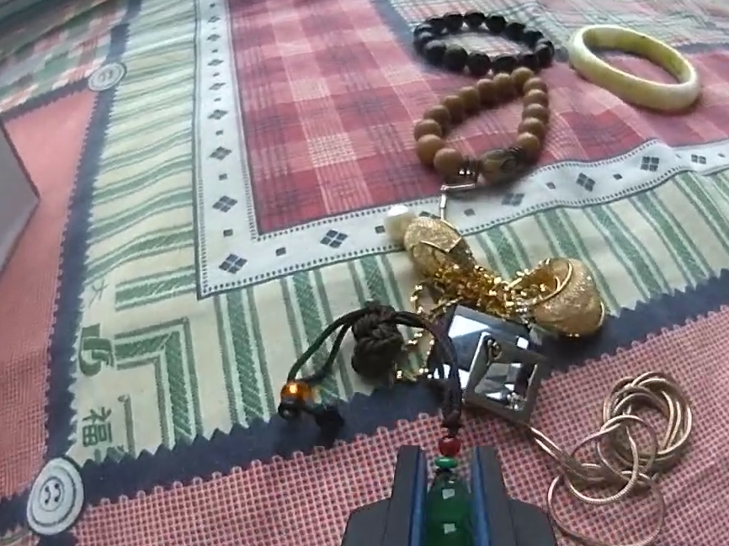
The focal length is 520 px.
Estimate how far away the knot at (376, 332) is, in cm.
15.5
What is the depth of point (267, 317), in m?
0.151
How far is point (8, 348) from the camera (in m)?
0.138
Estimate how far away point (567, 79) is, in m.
0.231
